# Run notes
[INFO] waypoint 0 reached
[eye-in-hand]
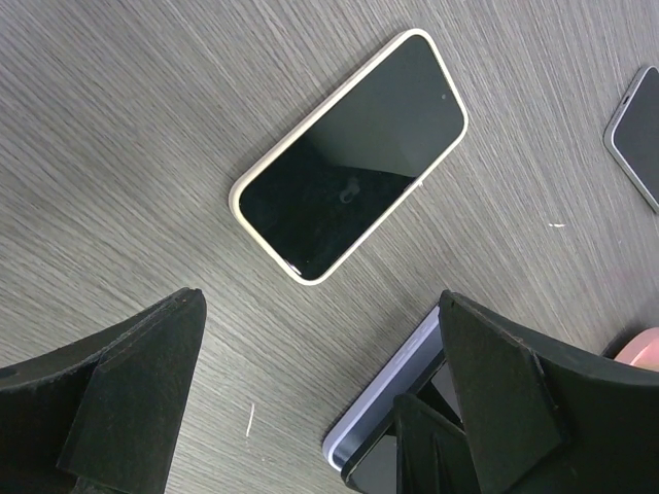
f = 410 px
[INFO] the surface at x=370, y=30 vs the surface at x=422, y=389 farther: surface at x=422, y=389
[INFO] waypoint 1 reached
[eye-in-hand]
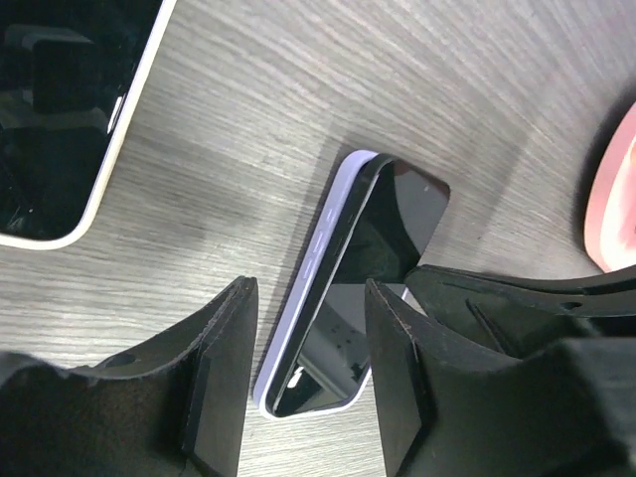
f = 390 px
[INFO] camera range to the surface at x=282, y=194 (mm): 180
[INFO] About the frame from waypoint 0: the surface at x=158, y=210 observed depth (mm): 196
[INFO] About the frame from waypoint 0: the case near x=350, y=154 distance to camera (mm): 223
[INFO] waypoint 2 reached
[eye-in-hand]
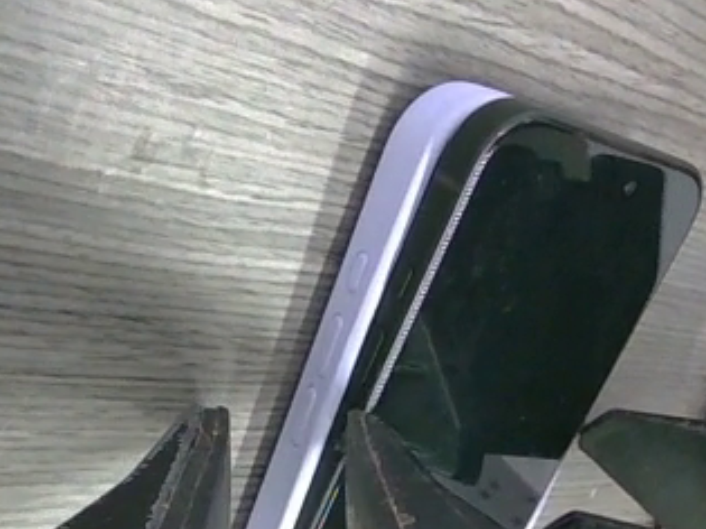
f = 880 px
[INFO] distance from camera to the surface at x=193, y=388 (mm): 148
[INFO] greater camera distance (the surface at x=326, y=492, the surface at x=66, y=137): surface at x=326, y=492
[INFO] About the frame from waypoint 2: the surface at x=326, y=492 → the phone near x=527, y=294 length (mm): 51
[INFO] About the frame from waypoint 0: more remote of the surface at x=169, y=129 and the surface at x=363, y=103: surface at x=363, y=103
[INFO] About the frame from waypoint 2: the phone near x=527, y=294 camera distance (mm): 163
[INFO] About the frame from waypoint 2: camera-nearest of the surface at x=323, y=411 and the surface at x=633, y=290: surface at x=323, y=411
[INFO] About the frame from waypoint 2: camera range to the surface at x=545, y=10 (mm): 165
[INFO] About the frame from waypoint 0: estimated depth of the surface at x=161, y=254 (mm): 202
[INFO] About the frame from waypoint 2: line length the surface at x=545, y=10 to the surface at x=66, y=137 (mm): 92
